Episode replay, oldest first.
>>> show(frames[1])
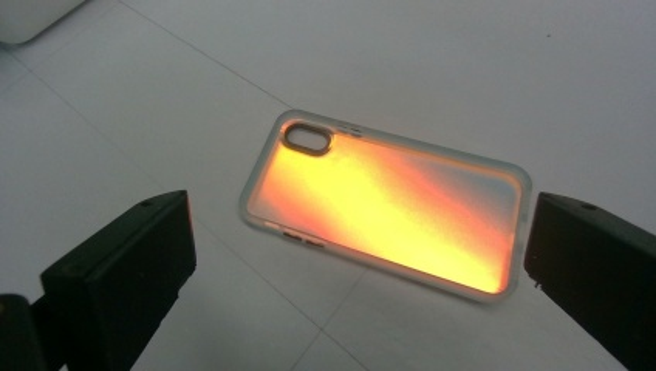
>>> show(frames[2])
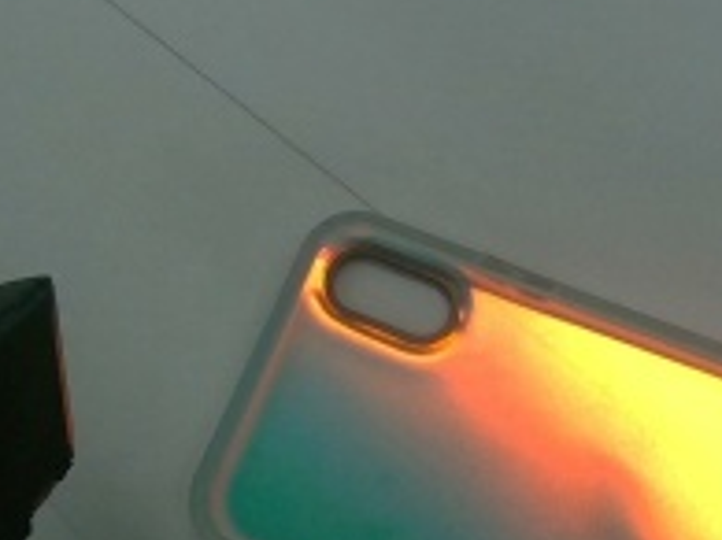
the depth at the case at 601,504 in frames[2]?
Around 16 centimetres.

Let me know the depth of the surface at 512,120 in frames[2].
Around 18 centimetres.

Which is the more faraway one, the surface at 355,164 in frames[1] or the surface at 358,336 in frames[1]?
The surface at 355,164 in frames[1].

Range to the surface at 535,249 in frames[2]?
Around 17 centimetres.

